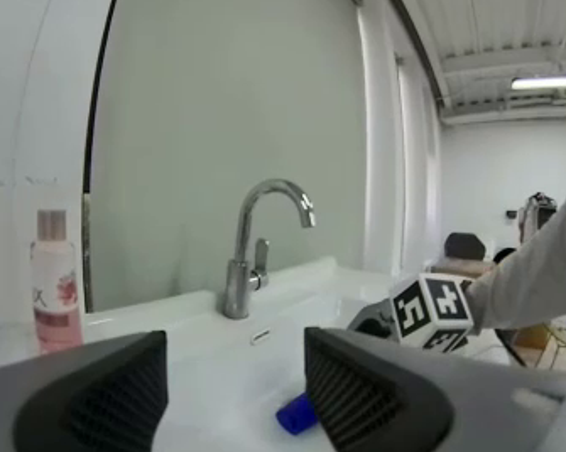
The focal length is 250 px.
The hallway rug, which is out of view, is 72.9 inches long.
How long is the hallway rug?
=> 72.9 inches
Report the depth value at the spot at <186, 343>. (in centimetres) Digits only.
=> 35.5
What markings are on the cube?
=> The cube has black squares with white symbols on its white faces.
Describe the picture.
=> A gripper's dark ridged fingers are over a white sink with a chrome tap, a blue object in the basin, a pink bottle to the left, and another arm with a marker cube reaching in from the right.
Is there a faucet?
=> Yes, there is a faucet in view.
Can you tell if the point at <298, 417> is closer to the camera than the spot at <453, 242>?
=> yes
